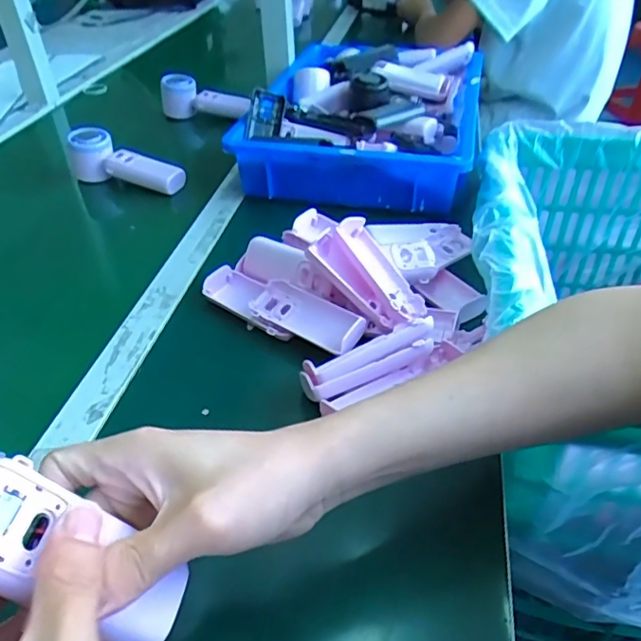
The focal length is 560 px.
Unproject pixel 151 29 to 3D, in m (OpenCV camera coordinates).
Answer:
(-0.418, -0.717, 1.391)

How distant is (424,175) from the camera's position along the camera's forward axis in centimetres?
62.6

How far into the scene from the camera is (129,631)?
0.787 ft

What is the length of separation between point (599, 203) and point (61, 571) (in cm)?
73.6

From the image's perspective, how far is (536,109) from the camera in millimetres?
1207

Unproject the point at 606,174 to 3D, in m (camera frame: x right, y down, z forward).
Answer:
(0.357, -0.182, 0.704)

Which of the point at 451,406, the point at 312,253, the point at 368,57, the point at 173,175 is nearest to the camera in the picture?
the point at 451,406

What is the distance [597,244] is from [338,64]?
47.1cm

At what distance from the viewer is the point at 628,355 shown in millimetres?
306

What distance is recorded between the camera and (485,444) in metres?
0.307

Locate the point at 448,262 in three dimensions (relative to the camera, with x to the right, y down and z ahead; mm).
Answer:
(128, -58, 563)

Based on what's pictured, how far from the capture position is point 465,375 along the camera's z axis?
31.2cm

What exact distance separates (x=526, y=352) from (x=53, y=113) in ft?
3.250

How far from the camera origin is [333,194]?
666 millimetres

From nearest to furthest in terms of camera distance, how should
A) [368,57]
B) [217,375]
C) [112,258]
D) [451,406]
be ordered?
[451,406]
[217,375]
[368,57]
[112,258]

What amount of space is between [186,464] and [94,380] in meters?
0.261

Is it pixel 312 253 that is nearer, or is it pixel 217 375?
pixel 312 253

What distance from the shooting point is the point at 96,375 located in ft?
1.568

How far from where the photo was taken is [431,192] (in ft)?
2.151

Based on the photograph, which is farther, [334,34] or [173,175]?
[334,34]

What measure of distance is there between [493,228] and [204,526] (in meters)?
0.393

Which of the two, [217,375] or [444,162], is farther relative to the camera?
[444,162]

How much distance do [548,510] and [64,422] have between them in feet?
1.227
